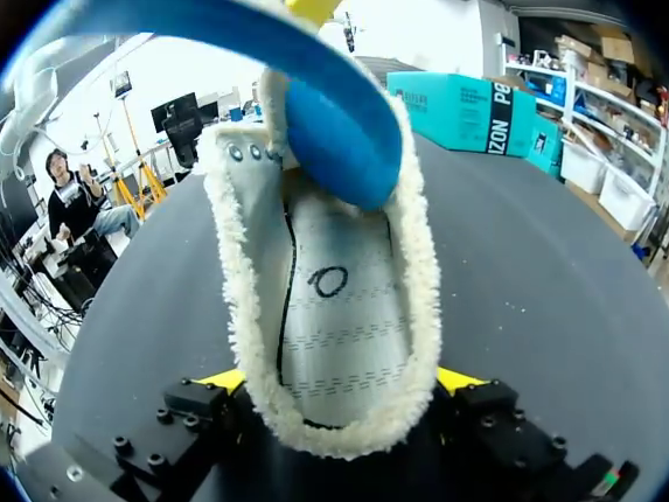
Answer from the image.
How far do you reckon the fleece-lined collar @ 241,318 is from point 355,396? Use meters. 0.046 meters
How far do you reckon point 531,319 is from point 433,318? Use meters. 0.107 meters
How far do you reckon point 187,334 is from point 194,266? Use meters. 0.069 meters
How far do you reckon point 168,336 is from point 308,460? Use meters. 0.119 meters
